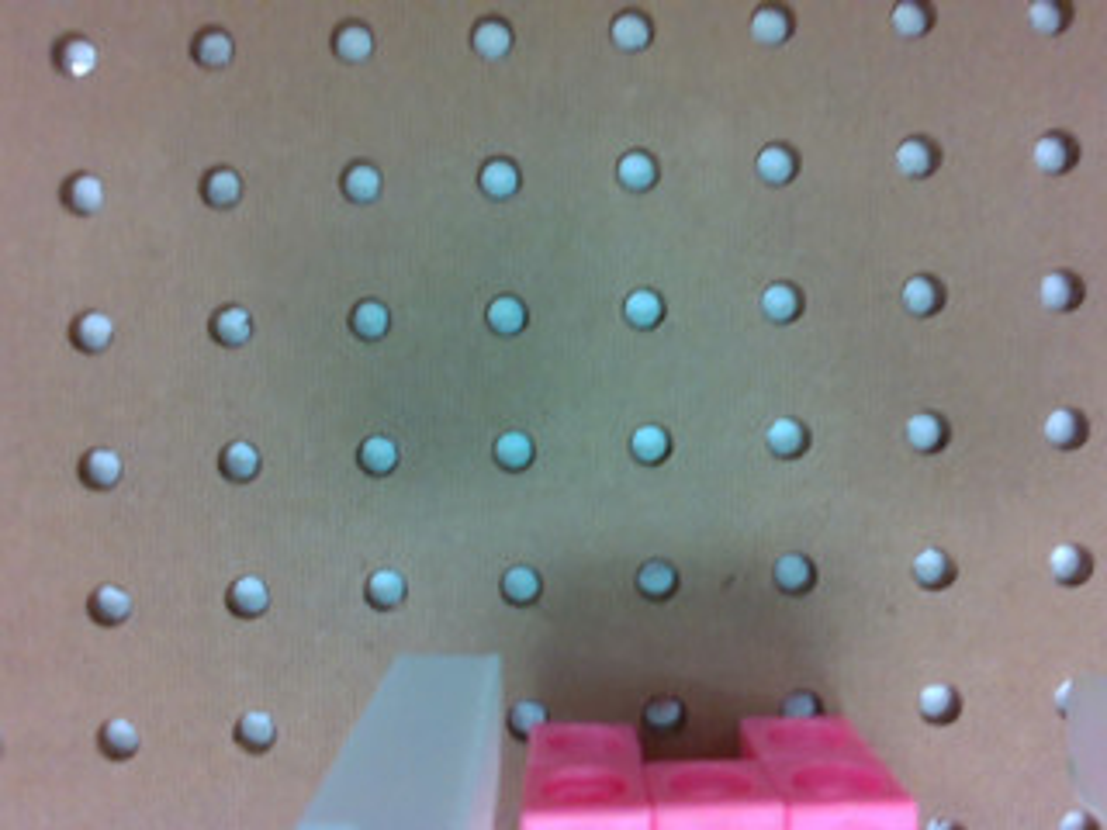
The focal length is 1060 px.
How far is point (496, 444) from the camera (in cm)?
19.7
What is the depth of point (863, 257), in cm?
19.4
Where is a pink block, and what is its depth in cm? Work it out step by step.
Position in the image: (707, 783)
Edges: (652, 795), (780, 795)
Apparent size = 780 - 652 = 128 px
Actual size ≈ 1.9 cm
Depth = focal length * actual size / apparent size = 1060 * 1.9 / 128 = 15.7 cm
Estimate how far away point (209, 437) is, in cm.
19.5
